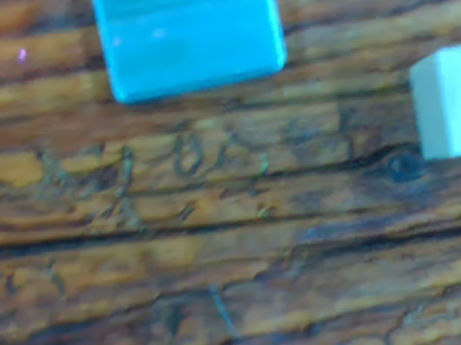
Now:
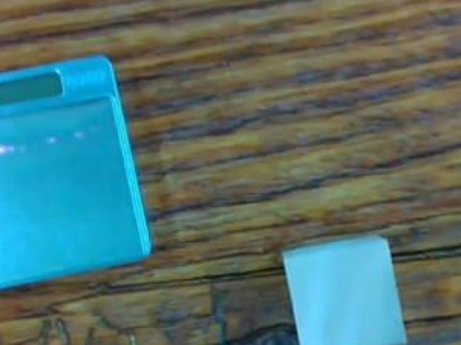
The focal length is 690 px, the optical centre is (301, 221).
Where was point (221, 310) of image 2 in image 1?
[349, 128]
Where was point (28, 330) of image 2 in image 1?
[161, 146]
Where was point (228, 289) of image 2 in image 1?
[356, 107]
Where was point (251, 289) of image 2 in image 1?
[378, 107]
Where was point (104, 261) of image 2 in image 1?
[239, 73]
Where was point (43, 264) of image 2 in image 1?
[179, 75]
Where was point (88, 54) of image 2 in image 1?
out of view
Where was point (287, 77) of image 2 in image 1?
out of view
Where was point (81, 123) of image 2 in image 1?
out of view
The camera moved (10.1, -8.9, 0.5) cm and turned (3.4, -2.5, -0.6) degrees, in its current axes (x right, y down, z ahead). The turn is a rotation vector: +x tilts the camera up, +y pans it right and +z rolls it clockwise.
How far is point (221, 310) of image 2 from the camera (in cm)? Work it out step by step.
Match in image 1: (349, 128)
Lens distortion: small
Corrected for the turn = (349, 128) rotated by (-3.4, 2.5, 0.6) degrees = (380, 170)
Disparity in x = 380 − 221 = 159 px
Pixels from centre = 380 − 301 = 79 px
Depth = (focal length × move right − pixels from centre × move ahead) / disparity = (690 × 10.1 − 79 × 0.5) / 159 = (6969 − 39.5) / 159 = 6929.5 / 159 = 43.6 cm
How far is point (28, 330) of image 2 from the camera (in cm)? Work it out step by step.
Match in image 1: (161, 146)
Lens distortion: small
Corrected for the turn = (161, 146) rotated by (-3.4, 2.5, 0.6) degrees = (193, 186)
Disparity in x = 193 − 28 = 165 px
Pixels from centre = 193 − 301 = -108 px
Depth = (focal length × move right − pixels from centre × move ahead) / disparity = (690 × 10.1 − (-108) × 0.5) / 165 = (6969 − (-54)) / 165 = 7023 / 165 = 42.6 cm
